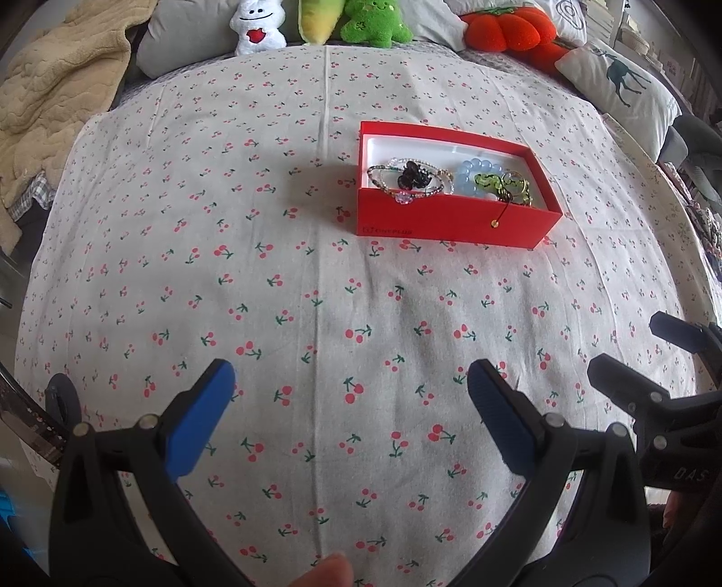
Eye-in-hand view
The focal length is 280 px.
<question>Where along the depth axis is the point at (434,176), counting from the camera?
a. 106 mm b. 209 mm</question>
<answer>b.</answer>
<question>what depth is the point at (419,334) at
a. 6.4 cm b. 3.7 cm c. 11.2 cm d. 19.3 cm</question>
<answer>d.</answer>
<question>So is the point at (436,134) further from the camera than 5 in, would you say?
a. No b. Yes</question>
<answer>b.</answer>
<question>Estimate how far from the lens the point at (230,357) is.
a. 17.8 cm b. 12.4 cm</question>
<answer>a.</answer>
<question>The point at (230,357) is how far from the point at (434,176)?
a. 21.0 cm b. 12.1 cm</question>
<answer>a.</answer>
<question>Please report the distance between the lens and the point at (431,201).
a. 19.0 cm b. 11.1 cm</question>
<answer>a.</answer>
